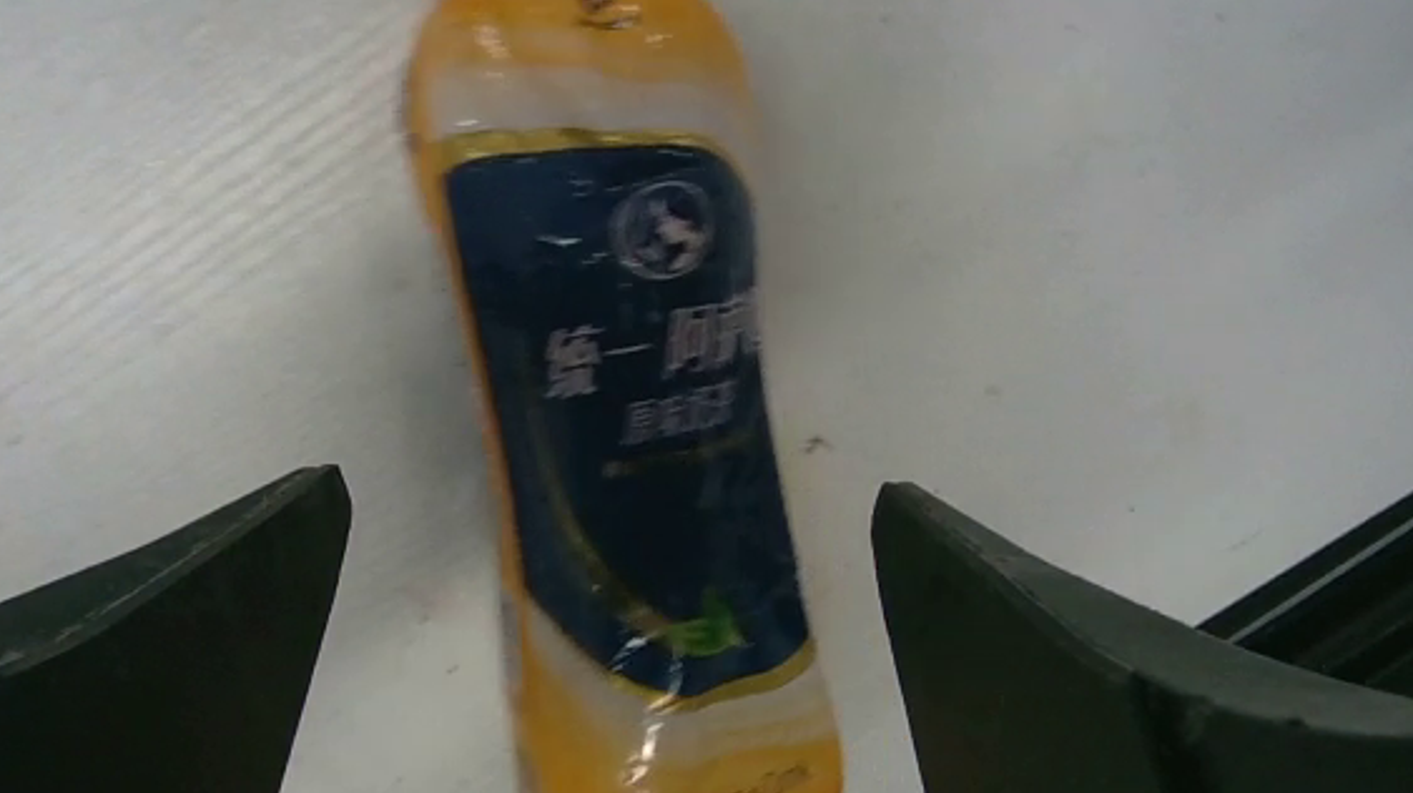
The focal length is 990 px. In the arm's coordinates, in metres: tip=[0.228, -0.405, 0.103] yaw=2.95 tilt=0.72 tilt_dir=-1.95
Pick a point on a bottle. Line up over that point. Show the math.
Bottle: pixel (578, 111)
Spot straight below the gripper: (586, 455)
Gap right in the picture ≈ -0.001 m
Gap up in the picture ≈ 0.058 m
Picture right, in the arm's axes = (cos(yaw), sin(yaw)) = (cos(2.95), sin(2.95)) = (-0.982, 0.190)
Picture up, in the arm's axes = (-sin(yaw), cos(yaw)) = (-0.190, -0.982)
Move = gap right · picture right + gap up · picture up = -0.001 · (-0.982, 0.190) + 0.058 · (-0.190, -0.982) = (-0.010, -0.057) m
Goal = tip + move = (0.228, -0.405) + (-0.010, -0.057) = (0.218, -0.462) m
Distance to move = √((-0.010)² + (-0.057)²) = 0.058 m
Lined up already (within 0.02 m)? 0.058 ≥ 0.02, so no
